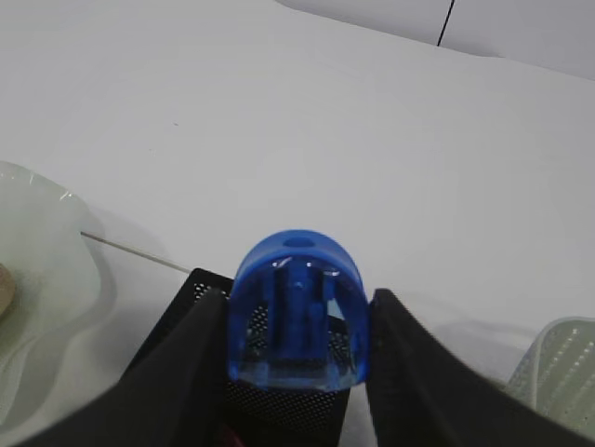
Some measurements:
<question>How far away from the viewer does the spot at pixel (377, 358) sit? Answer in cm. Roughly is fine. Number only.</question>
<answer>10</answer>
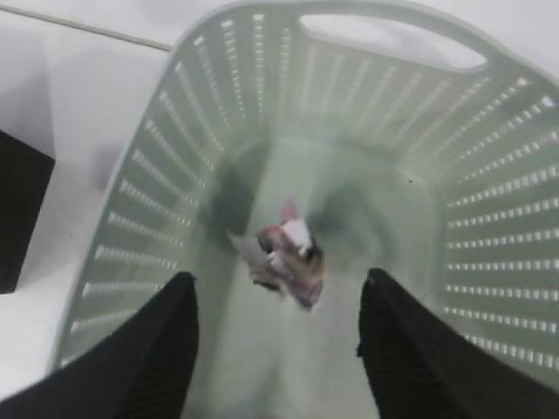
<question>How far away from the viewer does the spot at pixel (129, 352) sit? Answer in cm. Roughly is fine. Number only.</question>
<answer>8</answer>
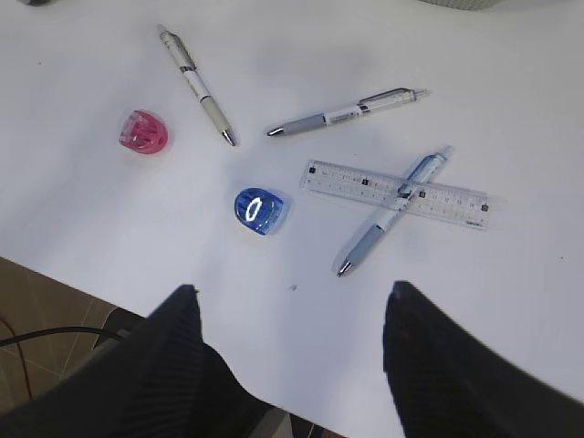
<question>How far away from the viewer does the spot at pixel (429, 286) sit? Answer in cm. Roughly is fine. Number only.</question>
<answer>38</answer>
